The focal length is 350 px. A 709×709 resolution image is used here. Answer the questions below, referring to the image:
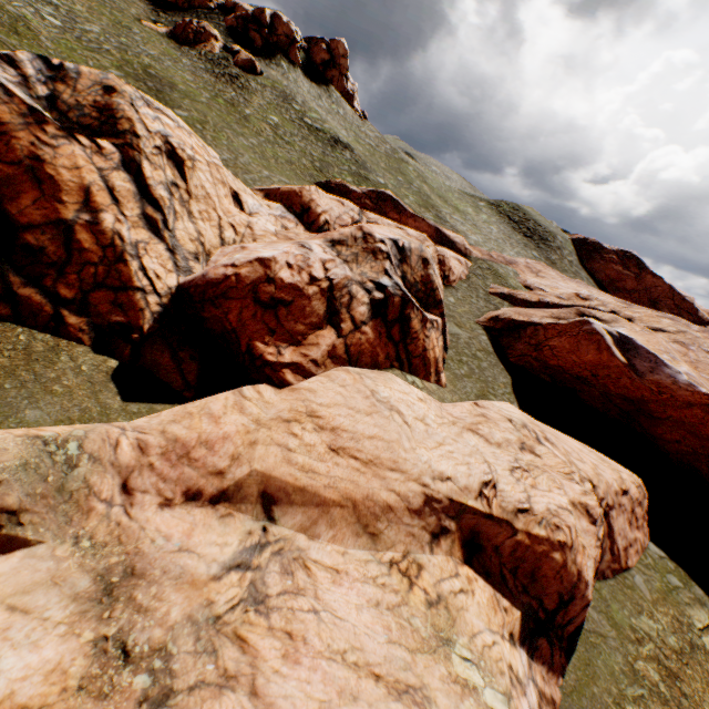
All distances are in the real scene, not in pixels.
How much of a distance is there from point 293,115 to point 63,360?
150 feet

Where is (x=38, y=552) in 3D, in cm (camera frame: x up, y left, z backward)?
(-458, 733, -822)

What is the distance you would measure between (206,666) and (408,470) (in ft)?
25.3

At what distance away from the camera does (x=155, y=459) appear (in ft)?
35.0

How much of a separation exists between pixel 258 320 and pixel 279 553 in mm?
8731

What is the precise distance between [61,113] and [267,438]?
52.4ft

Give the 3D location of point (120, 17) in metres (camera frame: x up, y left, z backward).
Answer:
(38.81, 26.95, -40.78)

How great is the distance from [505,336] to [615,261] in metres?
47.7

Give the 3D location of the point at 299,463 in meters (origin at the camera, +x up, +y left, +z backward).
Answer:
(-3.50, 1.76, -11.37)

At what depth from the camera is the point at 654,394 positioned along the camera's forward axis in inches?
907

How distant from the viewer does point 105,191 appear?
13852 mm

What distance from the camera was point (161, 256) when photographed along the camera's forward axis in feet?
49.4

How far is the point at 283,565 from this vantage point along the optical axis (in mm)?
9203

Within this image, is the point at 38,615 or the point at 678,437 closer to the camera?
the point at 38,615

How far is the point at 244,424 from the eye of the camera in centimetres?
1183

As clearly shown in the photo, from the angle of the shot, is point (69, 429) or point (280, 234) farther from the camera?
point (280, 234)

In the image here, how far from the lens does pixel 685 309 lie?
193 ft

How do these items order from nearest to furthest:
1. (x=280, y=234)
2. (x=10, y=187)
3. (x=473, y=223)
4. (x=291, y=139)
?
(x=10, y=187) → (x=280, y=234) → (x=291, y=139) → (x=473, y=223)

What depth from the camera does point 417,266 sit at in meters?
20.8

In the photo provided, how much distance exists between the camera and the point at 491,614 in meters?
10.3

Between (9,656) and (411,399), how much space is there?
13271 mm

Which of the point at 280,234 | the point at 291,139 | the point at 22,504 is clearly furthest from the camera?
the point at 291,139

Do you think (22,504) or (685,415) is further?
(685,415)
